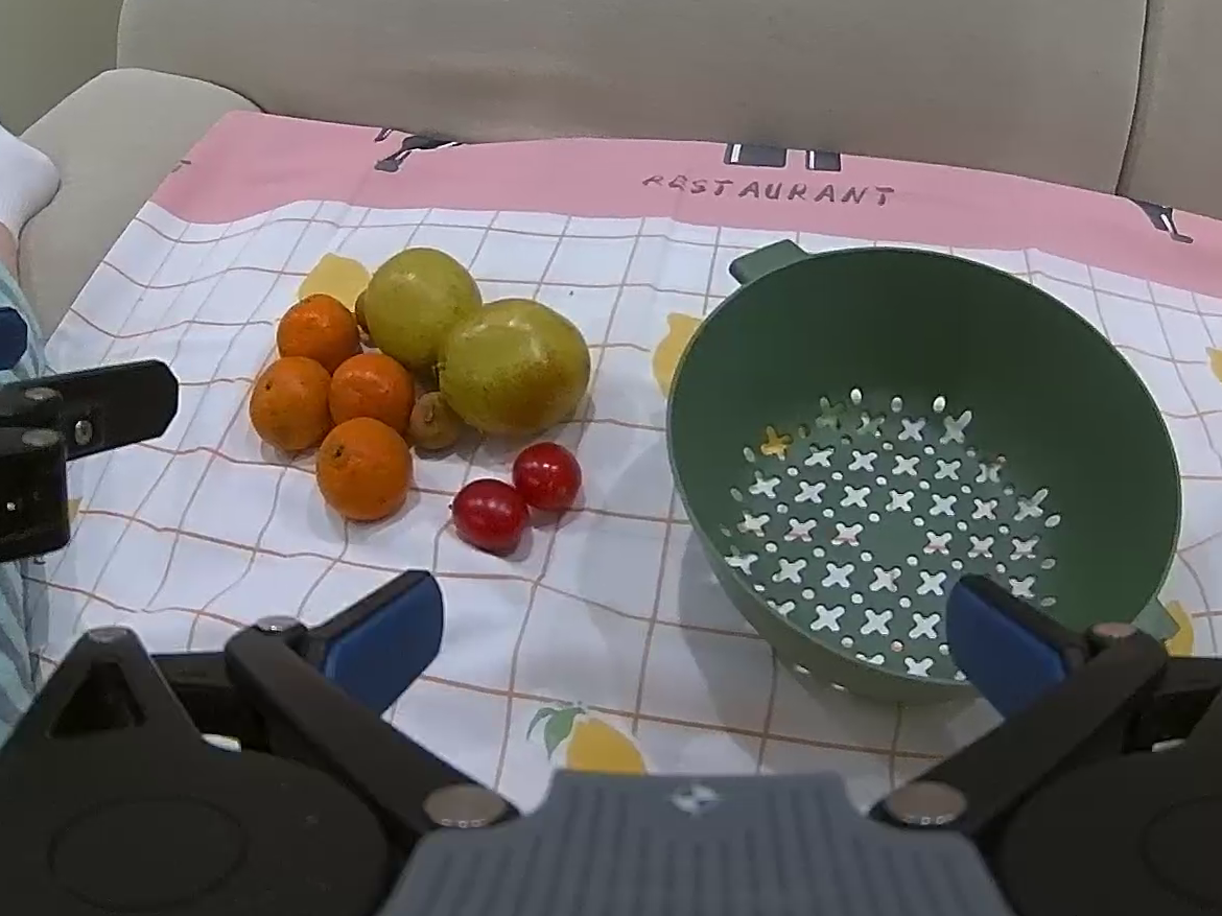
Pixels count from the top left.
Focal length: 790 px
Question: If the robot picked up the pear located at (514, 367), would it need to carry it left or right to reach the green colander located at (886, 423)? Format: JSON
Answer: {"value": "right"}

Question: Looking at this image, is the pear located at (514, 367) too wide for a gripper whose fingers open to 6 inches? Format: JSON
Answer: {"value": false}

